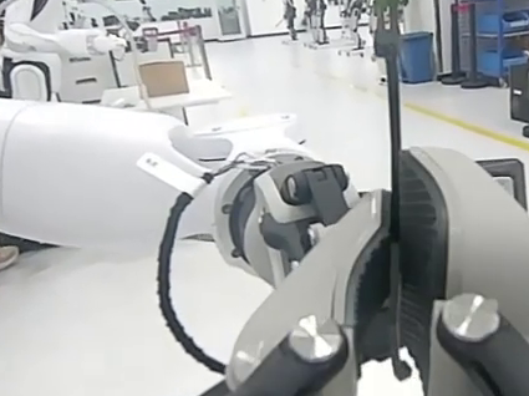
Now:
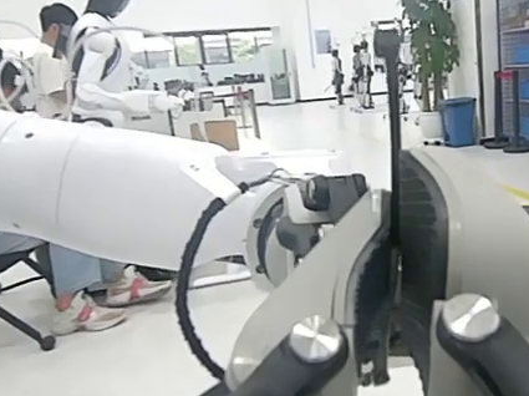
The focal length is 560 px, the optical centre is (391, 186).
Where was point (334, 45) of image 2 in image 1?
out of view
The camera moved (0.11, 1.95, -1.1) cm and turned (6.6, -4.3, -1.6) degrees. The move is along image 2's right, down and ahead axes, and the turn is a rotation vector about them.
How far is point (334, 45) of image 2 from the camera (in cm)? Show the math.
Same point in image 1: out of view, so can't triangulate
Depth by eye ≈ 723.0 cm
